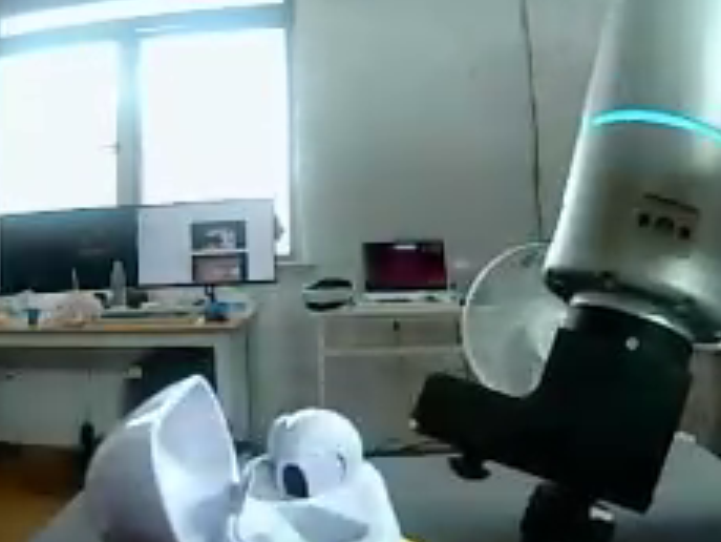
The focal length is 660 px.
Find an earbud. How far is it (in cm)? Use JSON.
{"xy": [313, 445], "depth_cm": 11.1}
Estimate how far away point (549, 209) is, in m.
2.79
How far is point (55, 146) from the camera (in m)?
3.06
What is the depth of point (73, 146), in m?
3.05
